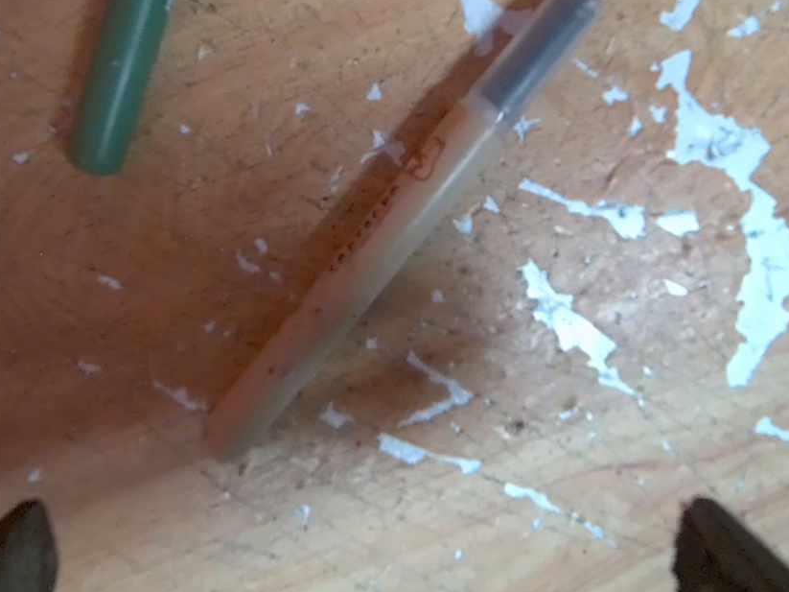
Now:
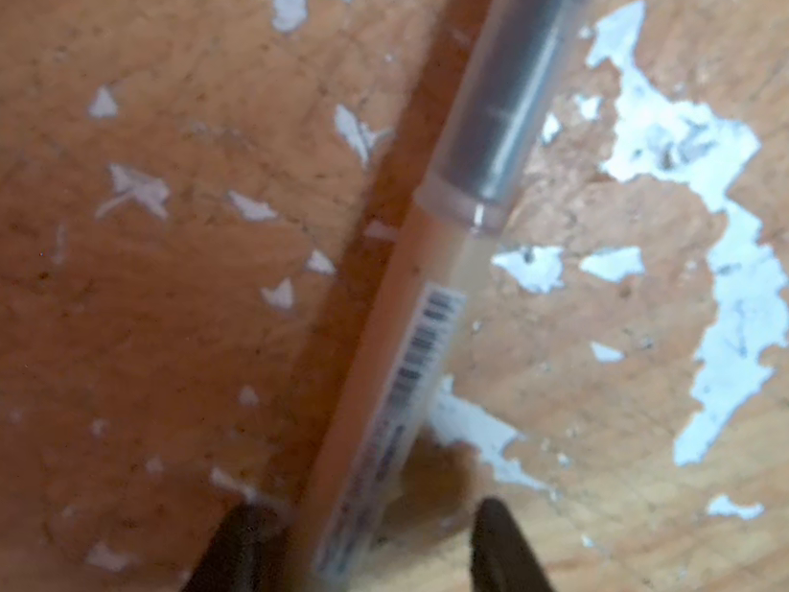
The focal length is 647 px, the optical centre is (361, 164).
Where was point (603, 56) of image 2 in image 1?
[666, 82]
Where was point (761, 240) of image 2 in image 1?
[777, 214]
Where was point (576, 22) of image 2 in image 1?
[648, 58]
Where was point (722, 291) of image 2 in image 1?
[753, 249]
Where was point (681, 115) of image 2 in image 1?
[717, 124]
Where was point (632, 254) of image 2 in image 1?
[690, 217]
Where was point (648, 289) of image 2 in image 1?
[702, 243]
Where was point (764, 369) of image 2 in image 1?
[788, 313]
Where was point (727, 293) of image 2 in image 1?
[756, 251]
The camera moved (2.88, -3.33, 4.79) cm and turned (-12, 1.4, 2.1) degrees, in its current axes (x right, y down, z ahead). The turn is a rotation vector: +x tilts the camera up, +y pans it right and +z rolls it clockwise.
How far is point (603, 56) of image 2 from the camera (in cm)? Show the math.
Match in image 1: (666, 82)
Lens distortion: small
Corrected for the turn = (666, 82) rotated by (12, -1.4, -2.1) degrees = (656, -71)
Parallax in y = -71 - 56 = -127 px
Pixels from centre = -71 - 164 = -235 px
Depth = (focal length * move down - pixels from centre * move ahead) / parallax = (647 * (-3.33) - (-235) * 4.79) / (-127) = (-2154.51 - (-1125.65)) / (-127) = -1028.86 / (-127) = 8.1 cm
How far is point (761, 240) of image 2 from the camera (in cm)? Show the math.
Match in image 1: (777, 214)
Lens distortion: small
Corrected for the turn = (777, 214) rotated by (12, -1.4, -2.1) degrees = (757, 63)
Parallax in y = 63 - 240 = -177 px
Pixels from centre = 63 - 164 = -101 px
Depth = (focal length * move down - pixels from centre * move ahead) / parallax = (647 * (-3.33) - (-101) * 4.79) / (-177) = (-2154.51 - (-483.79)) / (-177) = -1670.72 / (-177) = 9.4 cm
